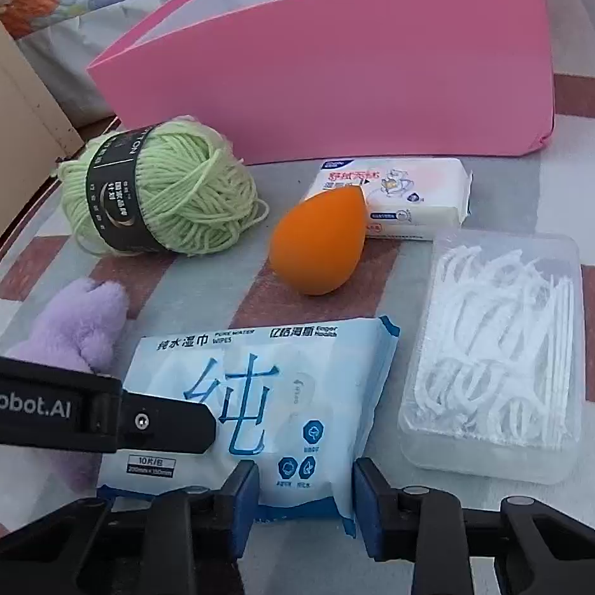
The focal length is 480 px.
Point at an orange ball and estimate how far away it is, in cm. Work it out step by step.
Location: (316, 243)
Edges: (271, 240), (363, 240)
Size in pixels = 363 − 271 = 92 px
Actual size ≈ 4.0 cm
Depth = focal length × actual size / size in pixels = 480 × 4.0 / 92 = 20.9 cm
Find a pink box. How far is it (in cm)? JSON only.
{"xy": [401, 39], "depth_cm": 18.8}
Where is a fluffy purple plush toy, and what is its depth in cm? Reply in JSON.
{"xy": [76, 332], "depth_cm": 22.5}
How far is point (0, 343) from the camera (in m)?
0.300
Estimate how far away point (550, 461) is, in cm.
13.0
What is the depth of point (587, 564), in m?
0.061
